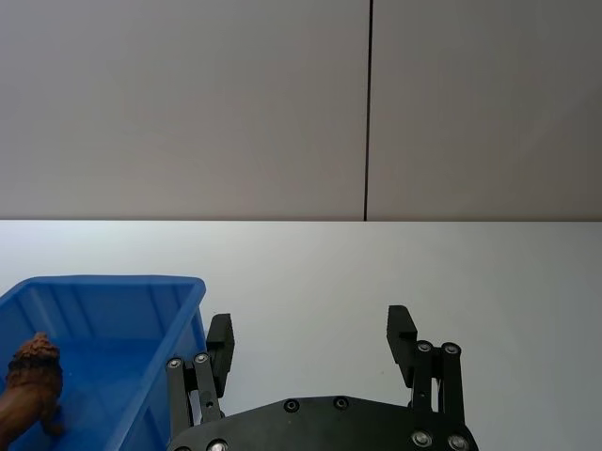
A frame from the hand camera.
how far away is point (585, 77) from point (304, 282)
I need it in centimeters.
~42.1 cm
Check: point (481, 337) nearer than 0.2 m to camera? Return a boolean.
false
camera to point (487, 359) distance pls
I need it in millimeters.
Close to 330 mm.
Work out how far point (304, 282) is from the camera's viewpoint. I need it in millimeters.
Roughly 446 mm from the viewpoint.
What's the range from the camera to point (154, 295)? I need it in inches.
The camera is 13.4 in from point (154, 295).
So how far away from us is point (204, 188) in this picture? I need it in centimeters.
Around 58.6 cm.
